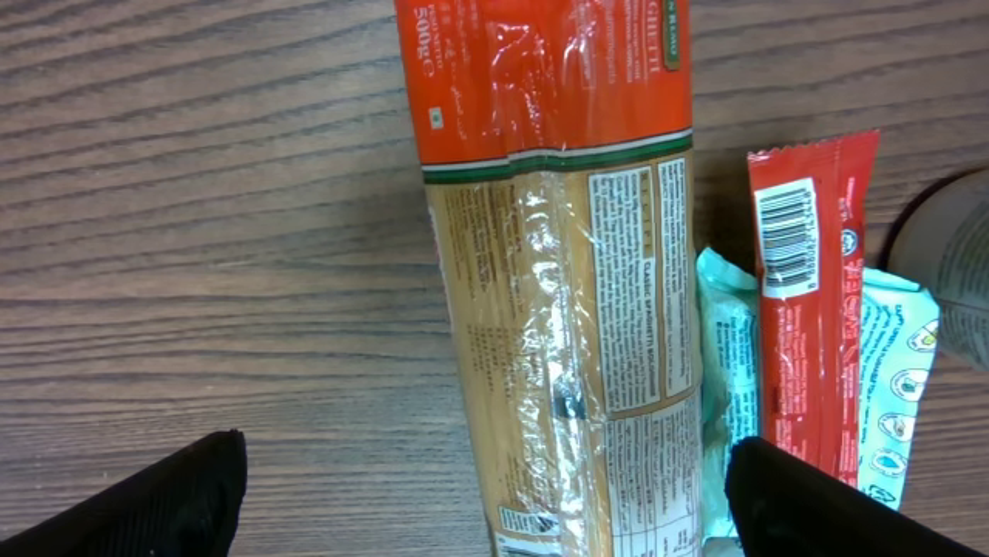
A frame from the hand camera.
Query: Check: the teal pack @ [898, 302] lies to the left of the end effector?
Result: No
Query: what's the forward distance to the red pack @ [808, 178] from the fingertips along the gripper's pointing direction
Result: About 2.3 in
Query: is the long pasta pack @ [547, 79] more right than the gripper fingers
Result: Yes
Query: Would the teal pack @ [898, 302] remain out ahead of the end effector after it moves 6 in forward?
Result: No
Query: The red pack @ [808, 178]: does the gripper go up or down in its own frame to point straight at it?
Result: Up
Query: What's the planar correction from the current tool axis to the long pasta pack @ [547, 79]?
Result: 0.6 in right and 2.5 in up
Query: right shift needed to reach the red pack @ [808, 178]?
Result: Yes
